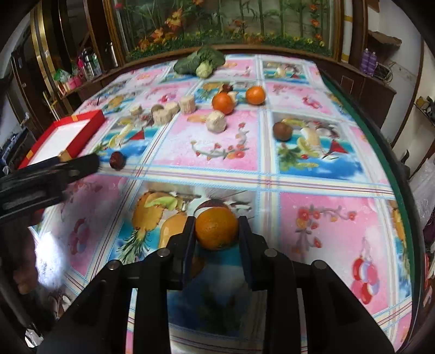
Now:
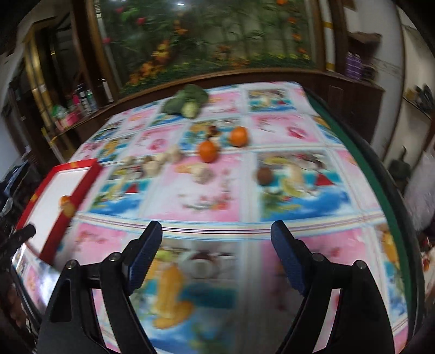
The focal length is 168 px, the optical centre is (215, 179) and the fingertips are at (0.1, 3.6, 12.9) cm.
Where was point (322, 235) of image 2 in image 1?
[339, 197]
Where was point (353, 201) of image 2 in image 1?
[366, 172]
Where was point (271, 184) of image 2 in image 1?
[289, 141]
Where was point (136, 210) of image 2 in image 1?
[141, 156]
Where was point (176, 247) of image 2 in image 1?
[185, 193]
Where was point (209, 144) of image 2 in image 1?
[226, 96]
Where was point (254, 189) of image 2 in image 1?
[272, 143]
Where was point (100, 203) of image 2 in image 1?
[101, 151]
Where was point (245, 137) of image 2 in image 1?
[263, 96]
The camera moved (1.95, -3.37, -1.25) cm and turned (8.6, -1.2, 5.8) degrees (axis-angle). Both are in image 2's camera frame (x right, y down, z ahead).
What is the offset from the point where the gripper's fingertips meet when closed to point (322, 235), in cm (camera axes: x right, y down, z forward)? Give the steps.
In image 1: (339, 197)
Lens distortion: too large to triangulate
Depth: about 14.2 cm
Right of the camera: about 11.2 cm
Down from the camera: about 5.8 cm
From the fingertips = (right, down, depth) - fingertips = (11.2, 5.8, 14.2) - (0.1, 3.6, 12.9) = (11.1, 2.2, 1.3) cm
Between the fingers? no
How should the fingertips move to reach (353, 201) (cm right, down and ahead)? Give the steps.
In image 1: (366, 172)
Lens distortion: too large to triangulate
Depth: about 15.8 cm
Right of the camera: about 17.4 cm
Down from the camera: about 2.7 cm
From the fingertips = (right, down, depth) - fingertips = (17.4, 2.7, 15.8) - (0.1, 3.6, 12.9) = (17.3, -0.9, 2.9) cm
Between the fingers? no
